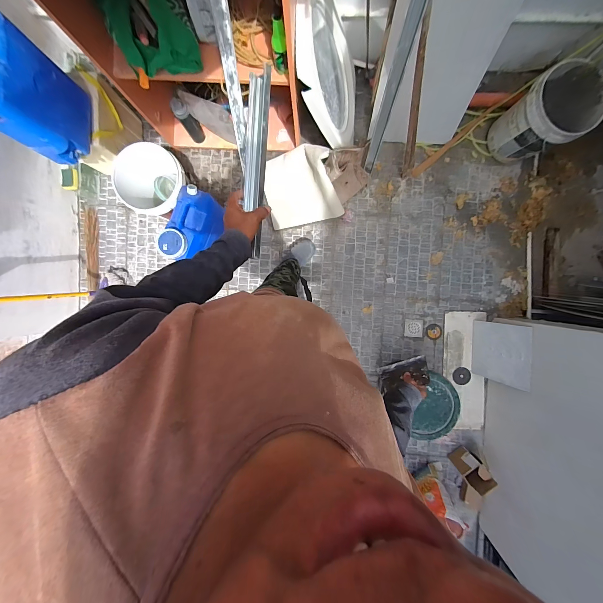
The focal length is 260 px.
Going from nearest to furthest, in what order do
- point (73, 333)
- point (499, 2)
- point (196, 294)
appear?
point (73, 333), point (196, 294), point (499, 2)

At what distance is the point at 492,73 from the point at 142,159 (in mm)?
2188

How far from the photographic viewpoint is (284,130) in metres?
1.50

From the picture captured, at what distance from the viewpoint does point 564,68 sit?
4.110 feet

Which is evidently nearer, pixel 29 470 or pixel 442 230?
pixel 29 470

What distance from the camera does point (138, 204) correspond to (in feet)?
4.99

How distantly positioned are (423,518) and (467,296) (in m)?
1.83

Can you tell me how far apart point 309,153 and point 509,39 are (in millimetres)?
1349

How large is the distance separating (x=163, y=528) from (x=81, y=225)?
87.14 inches

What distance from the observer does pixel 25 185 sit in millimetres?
1394

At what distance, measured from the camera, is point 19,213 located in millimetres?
1366

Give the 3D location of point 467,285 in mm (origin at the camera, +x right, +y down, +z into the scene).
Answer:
(1029, -102, 1612)

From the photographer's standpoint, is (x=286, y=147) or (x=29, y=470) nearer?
(x=29, y=470)

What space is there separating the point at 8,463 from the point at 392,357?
1.70 metres

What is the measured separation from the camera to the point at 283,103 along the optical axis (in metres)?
1.45

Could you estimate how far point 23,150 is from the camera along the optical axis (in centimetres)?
139.3

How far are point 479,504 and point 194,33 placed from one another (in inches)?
114.49

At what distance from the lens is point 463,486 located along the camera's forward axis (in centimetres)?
171.9

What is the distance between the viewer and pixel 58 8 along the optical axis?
0.85 meters

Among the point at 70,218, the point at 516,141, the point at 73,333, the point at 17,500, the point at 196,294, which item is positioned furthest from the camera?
the point at 70,218

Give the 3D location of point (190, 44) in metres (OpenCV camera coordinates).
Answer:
(-0.416, -0.966, 0.974)

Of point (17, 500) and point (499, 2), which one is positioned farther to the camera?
point (499, 2)

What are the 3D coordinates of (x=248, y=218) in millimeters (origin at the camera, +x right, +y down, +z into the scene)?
(-108, -168, 524)
